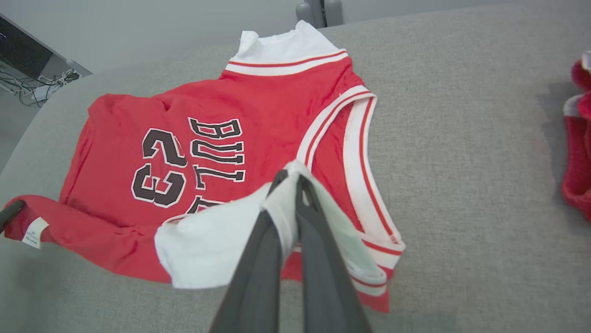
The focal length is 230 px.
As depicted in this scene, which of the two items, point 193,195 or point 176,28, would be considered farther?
point 176,28

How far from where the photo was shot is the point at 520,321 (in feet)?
0.442

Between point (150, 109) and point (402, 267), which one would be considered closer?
point (402, 267)

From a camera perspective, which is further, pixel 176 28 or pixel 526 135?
pixel 176 28

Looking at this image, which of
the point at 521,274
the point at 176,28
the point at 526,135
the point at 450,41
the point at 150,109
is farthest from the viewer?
the point at 176,28

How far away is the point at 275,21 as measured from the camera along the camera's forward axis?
0.571m

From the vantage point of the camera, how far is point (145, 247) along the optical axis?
8.54 inches

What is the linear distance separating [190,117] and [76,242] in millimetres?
178

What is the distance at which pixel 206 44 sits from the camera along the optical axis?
675mm

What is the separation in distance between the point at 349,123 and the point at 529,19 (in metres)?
0.229

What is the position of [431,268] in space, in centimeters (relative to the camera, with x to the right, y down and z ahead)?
(9.9, 7.5, 15.8)

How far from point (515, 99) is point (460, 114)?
0.049 meters

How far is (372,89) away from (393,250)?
0.509ft

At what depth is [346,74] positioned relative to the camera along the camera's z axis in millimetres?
236

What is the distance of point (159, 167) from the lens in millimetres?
259

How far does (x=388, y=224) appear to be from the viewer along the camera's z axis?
17.4 cm

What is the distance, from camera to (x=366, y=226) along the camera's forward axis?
0.583ft

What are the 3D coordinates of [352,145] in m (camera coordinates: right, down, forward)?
(0.054, -0.017, 0.208)

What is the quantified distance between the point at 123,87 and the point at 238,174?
1.084 ft

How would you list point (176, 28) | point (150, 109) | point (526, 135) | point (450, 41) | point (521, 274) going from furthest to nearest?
point (176, 28) > point (150, 109) > point (450, 41) > point (526, 135) > point (521, 274)

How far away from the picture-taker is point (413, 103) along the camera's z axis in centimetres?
21.2

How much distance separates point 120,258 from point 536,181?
0.368 m

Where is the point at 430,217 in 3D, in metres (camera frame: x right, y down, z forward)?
(0.105, 0.041, 0.170)
